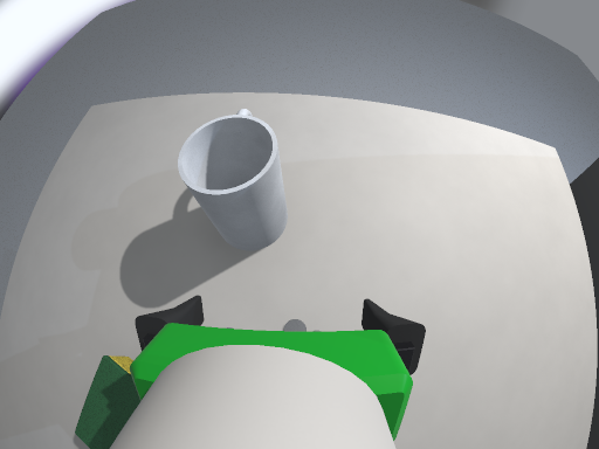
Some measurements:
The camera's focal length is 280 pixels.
To line the gripper up with the mug, it needs to move 48 millimetres left.
From where the picture was taken, the sponge is about 150 millimetres away.
Only counting the approach direction, the coin is forward of the fingertip plane by 54 millimetres.
